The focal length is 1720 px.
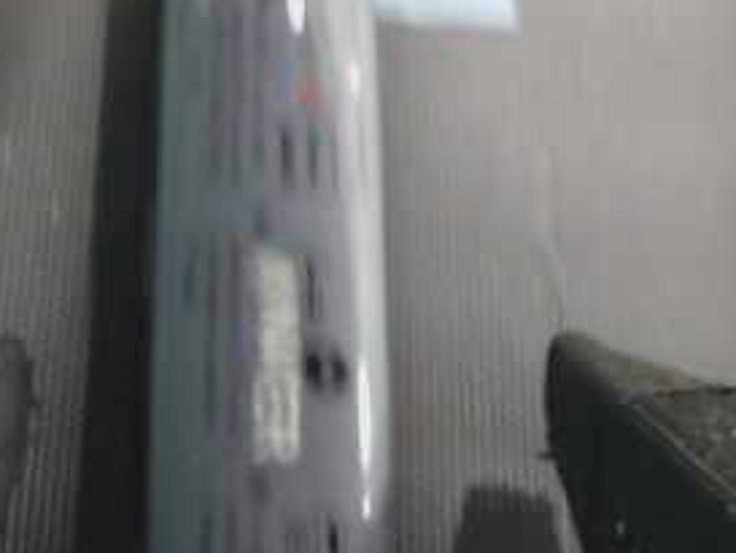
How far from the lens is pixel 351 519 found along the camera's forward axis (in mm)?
133

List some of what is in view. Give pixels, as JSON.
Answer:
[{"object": "hub", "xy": [270, 370]}]

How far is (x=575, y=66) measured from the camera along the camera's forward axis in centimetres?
16.9

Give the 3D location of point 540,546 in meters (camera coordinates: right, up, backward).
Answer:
(0.015, -0.023, -0.146)

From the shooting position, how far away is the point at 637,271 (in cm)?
16.1

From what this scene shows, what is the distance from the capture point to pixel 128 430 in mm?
148

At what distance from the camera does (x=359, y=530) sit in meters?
0.133

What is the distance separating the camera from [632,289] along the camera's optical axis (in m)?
0.162

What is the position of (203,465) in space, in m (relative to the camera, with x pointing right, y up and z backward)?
(-0.014, -0.016, -0.145)

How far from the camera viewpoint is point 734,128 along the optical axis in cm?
16.9

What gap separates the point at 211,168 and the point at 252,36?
1.3cm

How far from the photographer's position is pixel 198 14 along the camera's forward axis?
158 mm
